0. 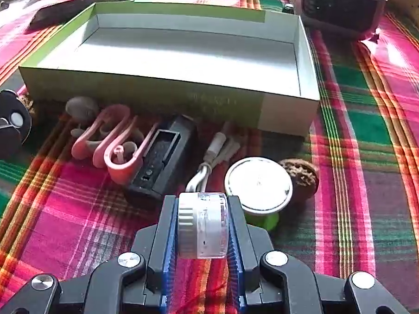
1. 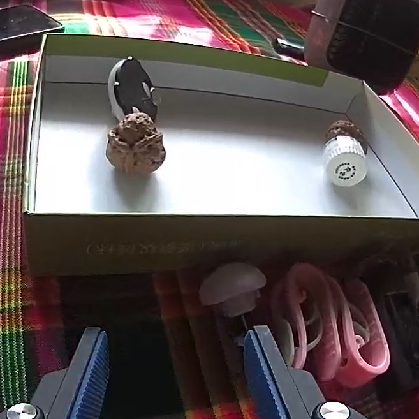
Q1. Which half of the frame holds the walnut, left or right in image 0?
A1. Right

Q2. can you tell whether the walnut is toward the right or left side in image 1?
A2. Left

